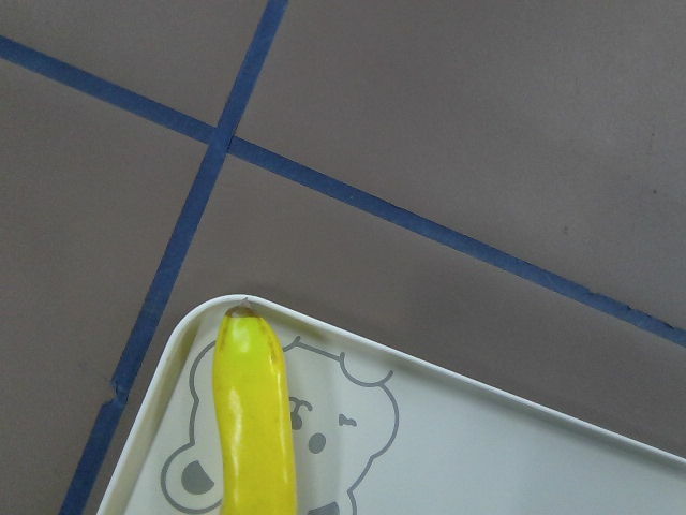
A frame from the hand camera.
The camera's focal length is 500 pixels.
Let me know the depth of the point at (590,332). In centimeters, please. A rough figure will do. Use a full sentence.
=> The picture puts the point at (590,332) at a depth of 30 cm.
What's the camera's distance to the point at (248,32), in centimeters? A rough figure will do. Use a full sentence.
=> By my estimate, the point at (248,32) is 26 cm from the camera.
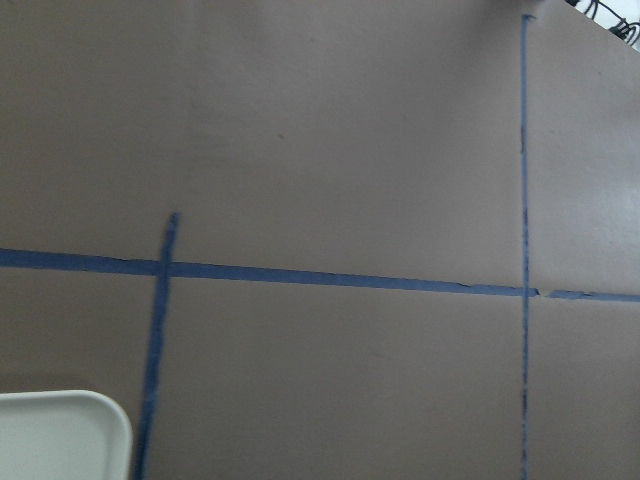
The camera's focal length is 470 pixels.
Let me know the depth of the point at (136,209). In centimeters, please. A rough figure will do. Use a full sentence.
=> The picture puts the point at (136,209) at a depth of 30 cm.
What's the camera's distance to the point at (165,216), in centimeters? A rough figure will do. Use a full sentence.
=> By my estimate, the point at (165,216) is 31 cm from the camera.
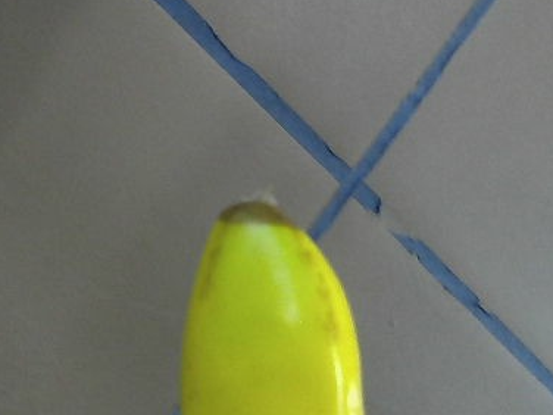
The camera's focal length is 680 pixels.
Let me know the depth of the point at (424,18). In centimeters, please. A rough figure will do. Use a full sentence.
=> The picture puts the point at (424,18) at a depth of 36 cm.
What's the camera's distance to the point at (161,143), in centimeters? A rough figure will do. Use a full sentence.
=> By my estimate, the point at (161,143) is 31 cm from the camera.
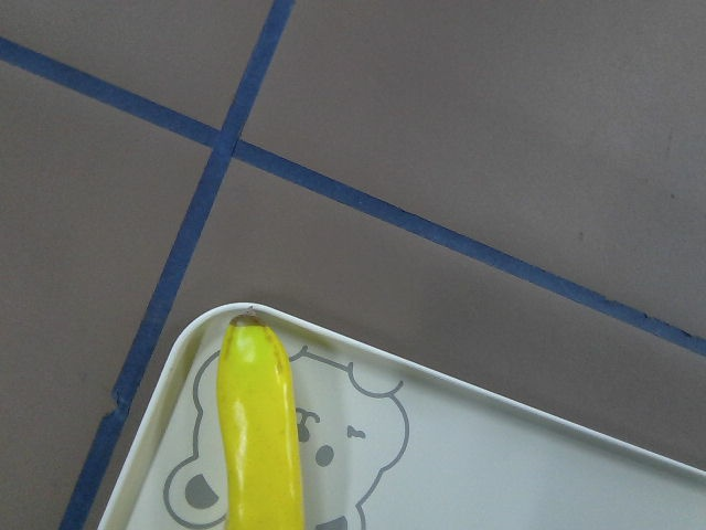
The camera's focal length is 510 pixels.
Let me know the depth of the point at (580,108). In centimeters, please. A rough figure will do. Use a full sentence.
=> The picture puts the point at (580,108) at a depth of 30 cm.
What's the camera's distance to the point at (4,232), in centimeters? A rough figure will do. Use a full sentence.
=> By my estimate, the point at (4,232) is 23 cm from the camera.
